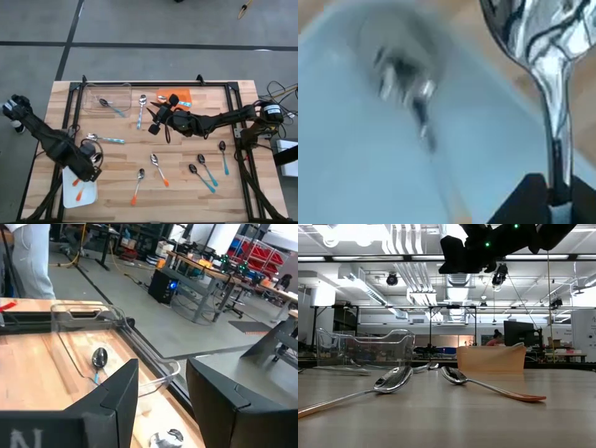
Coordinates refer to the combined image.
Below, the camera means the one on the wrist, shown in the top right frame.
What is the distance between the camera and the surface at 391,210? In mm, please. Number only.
266
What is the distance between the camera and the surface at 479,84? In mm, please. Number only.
241
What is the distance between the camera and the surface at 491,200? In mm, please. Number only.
267
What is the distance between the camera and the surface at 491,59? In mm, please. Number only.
237
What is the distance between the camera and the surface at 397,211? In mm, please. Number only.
267
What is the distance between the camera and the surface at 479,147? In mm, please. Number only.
254
